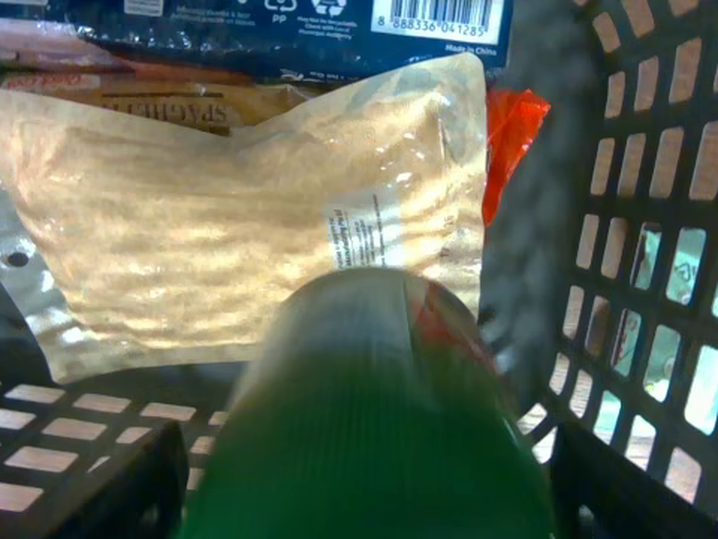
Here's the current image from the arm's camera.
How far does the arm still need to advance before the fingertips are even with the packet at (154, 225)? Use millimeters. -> 117mm
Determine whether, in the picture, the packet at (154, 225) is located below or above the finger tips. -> above
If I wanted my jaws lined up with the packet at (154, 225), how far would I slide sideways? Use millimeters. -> left by 90mm
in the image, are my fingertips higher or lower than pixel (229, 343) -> lower
